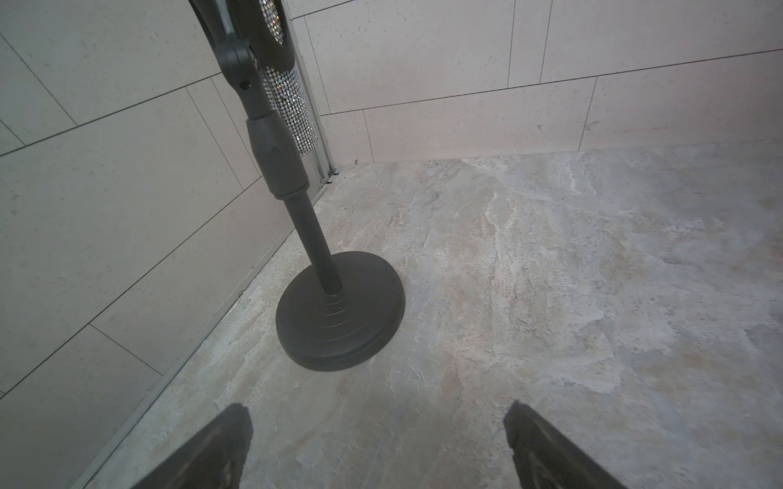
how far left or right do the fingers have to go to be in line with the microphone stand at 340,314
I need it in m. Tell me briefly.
0.03 meters left.
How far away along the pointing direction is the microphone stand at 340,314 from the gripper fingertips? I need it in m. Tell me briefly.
About 0.11 meters, forward only.
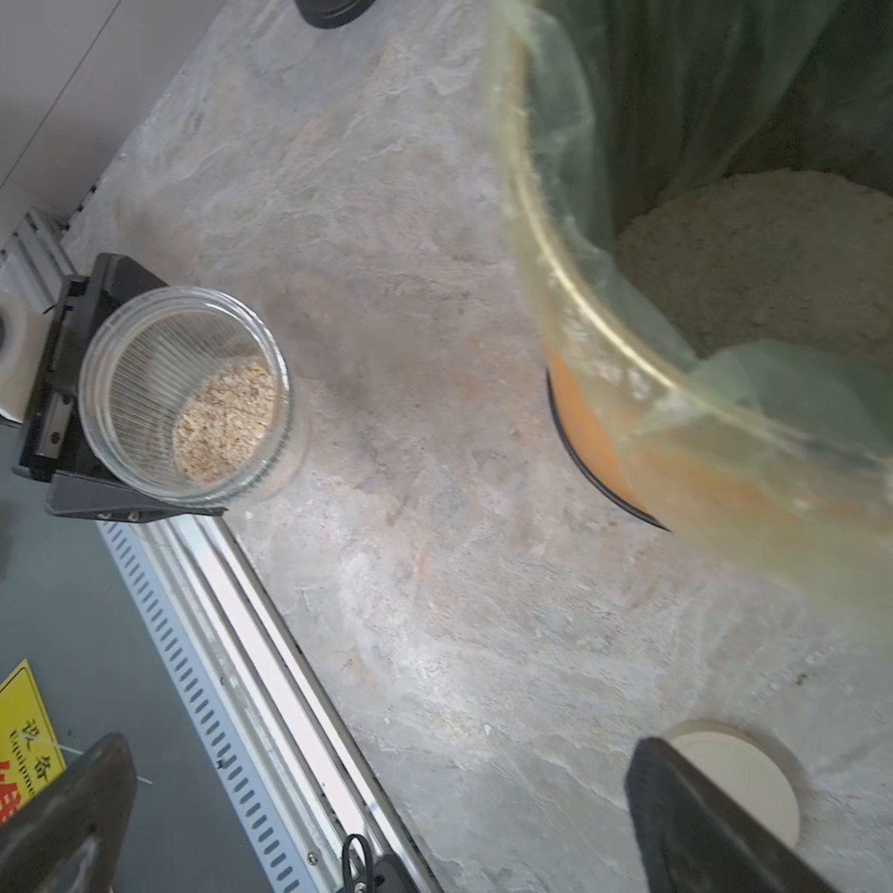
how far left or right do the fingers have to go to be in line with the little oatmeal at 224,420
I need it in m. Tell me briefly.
0.09 meters left.
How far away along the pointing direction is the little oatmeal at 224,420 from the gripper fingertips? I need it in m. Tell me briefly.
About 0.18 meters, forward only.
